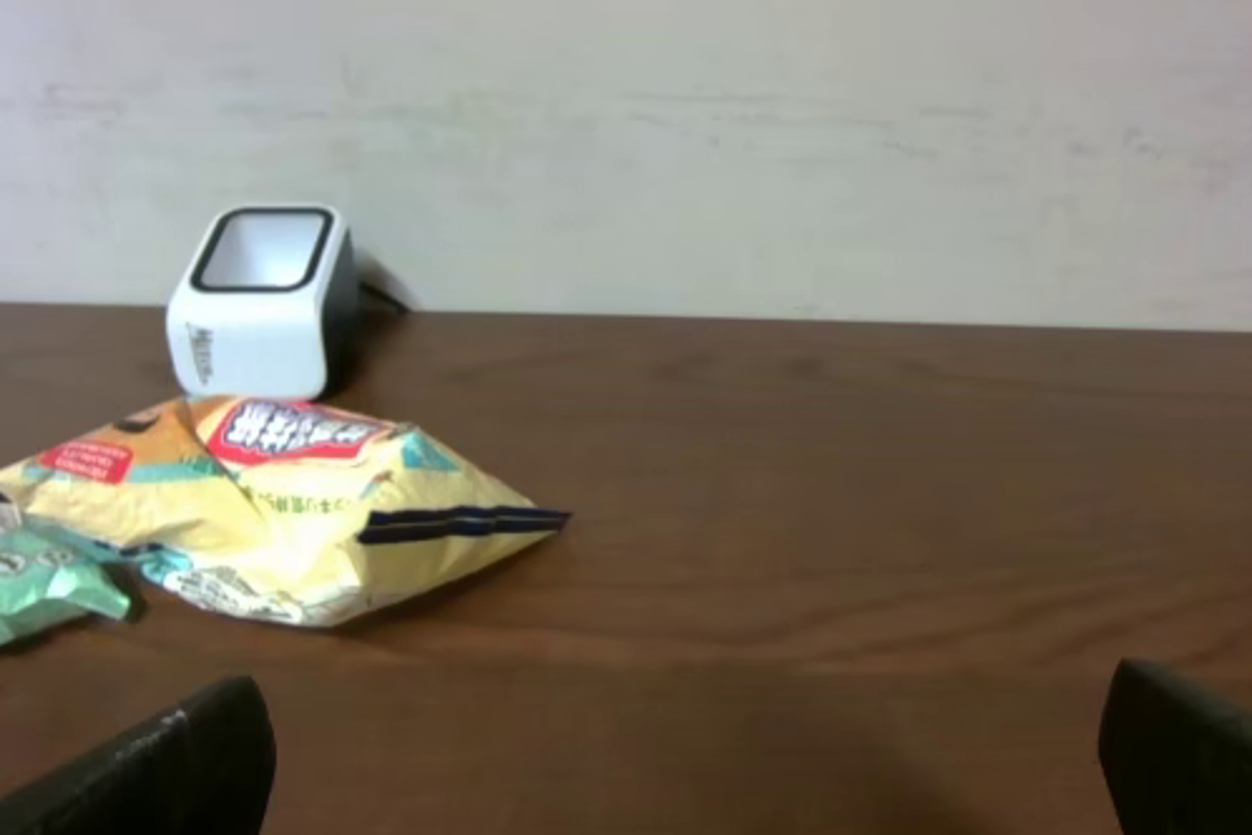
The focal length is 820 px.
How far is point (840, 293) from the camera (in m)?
0.603
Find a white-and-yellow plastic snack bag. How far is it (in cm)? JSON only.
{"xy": [295, 511], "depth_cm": 32.6}
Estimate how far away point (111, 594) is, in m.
0.330
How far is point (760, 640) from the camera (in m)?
0.334
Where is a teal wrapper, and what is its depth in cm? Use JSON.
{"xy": [1, 579], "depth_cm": 31.1}
